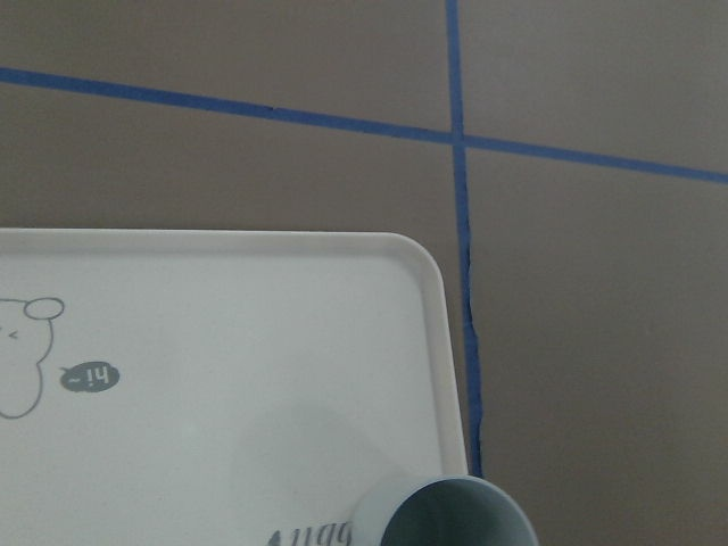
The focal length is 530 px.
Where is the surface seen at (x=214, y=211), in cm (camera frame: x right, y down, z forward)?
(-9.2, -4.0, 32.3)

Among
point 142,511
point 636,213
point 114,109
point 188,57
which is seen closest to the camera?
point 142,511

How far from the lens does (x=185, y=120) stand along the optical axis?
333mm

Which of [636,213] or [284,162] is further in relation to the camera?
[636,213]

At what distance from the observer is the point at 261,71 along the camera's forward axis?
35.6 centimetres

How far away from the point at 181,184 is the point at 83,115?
0.233 feet

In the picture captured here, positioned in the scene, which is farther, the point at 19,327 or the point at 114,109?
the point at 114,109

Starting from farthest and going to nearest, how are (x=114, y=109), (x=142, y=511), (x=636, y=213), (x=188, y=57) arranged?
(x=636, y=213), (x=188, y=57), (x=114, y=109), (x=142, y=511)

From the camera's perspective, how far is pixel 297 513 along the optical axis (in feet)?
0.954

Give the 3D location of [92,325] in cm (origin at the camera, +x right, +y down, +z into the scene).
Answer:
(-14.8, 2.7, 28.8)

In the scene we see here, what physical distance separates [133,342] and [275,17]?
9.45 inches

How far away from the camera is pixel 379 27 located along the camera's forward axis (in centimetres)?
39.0

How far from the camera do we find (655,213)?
16.18 inches

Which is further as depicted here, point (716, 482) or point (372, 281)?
point (716, 482)

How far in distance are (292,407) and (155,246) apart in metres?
0.122

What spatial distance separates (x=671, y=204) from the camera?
0.417 metres

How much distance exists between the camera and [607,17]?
0.455m

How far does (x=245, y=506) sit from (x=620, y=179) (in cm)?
35.4

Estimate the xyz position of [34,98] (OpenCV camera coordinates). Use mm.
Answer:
(-196, -105, 312)

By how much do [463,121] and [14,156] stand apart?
0.289 meters

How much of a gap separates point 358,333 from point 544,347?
12.9 cm

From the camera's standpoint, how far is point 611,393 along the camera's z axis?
0.362 metres

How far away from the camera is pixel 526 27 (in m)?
0.427
